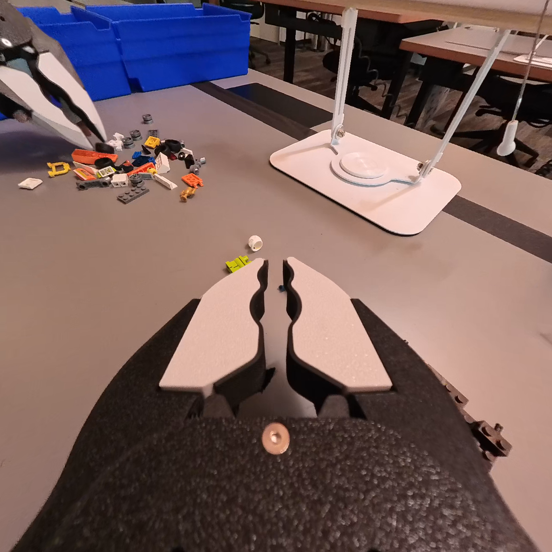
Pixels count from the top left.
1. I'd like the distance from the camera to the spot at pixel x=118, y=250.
22.3 cm
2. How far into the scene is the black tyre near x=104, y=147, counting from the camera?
31.2 cm
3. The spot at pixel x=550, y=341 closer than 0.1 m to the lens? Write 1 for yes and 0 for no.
0
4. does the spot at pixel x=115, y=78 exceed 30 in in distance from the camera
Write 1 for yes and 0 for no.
0
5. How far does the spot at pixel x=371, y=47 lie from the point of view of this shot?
131.3 cm
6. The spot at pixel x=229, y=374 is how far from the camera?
6.6 cm
